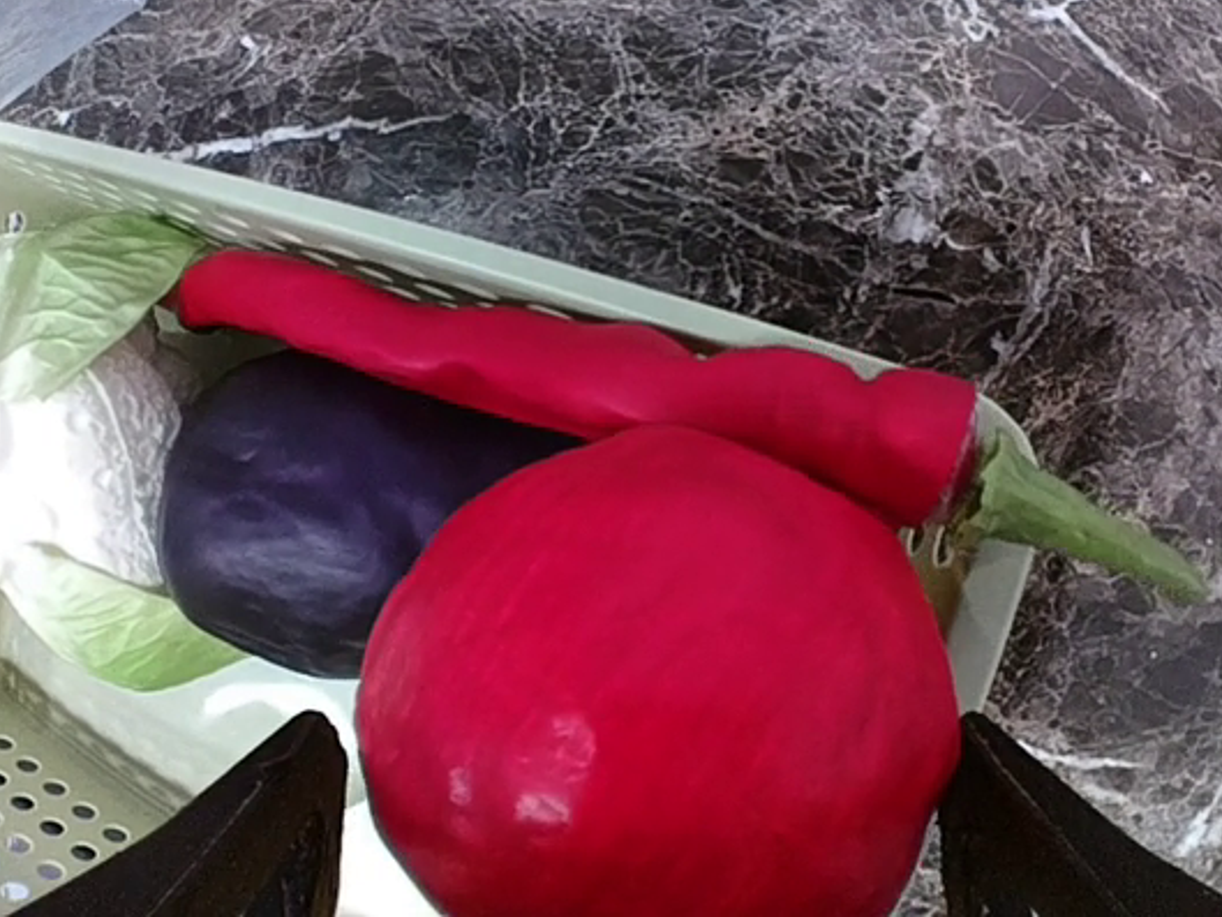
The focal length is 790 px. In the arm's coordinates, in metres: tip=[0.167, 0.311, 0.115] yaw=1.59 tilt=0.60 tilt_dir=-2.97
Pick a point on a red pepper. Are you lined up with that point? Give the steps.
Red pepper: pixel (661, 698)
Where the gripper would land, going straight down: (641, 766)
Error right in the picture: about 0.005 m
Error up in the picture: about 0.017 m
Picture right, in the arm's axes = (cos(yaw), sin(yaw)) = (cos(1.59), sin(1.59)) = (-0.019, 1.000)
Picture up, in the arm's axes = (-sin(yaw), cos(yaw)) = (-1.000, -0.019)
Move = error right * picture right + error up * picture up = 0.005 * (-0.019, 1.000) + 0.017 * (-1.000, -0.019) = (-0.017, 0.005) m
New position = tip + move = (0.167, 0.311) + (-0.017, 0.005) = (0.150, 0.316) m
Distance to move = sqrt((-0.017)^2 + 0.005^2) = 0.018 m
Lined up (within 0.02 m)? 0.018 < 0.02, so yes
